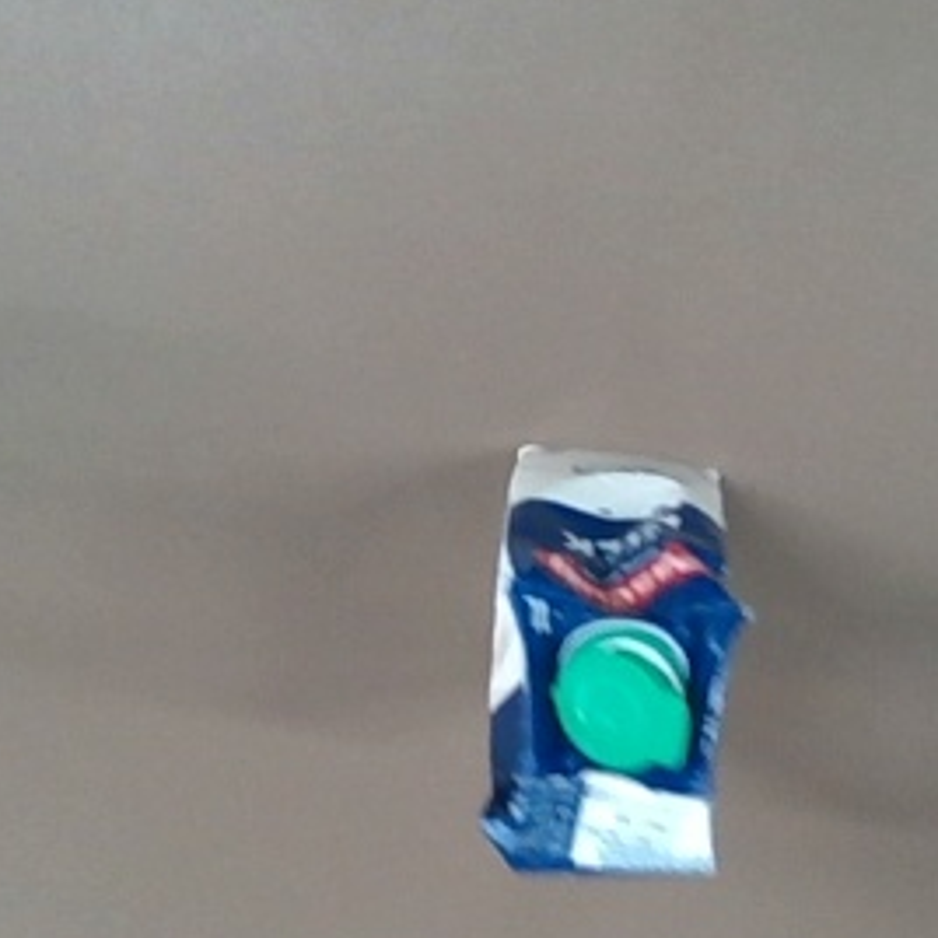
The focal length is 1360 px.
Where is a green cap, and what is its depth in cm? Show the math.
Location: (624, 677)
Opposite edges: (623, 621), (623, 771)
Size in the image = 771 - 621 = 150 px
Real size ≈ 3.6 cm
Distance = focal length * real size / size in the image = 1360 * 3.6 / 150 = 32.6 cm
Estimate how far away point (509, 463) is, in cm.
51.7
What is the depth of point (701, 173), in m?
0.480
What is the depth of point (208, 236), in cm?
50.4
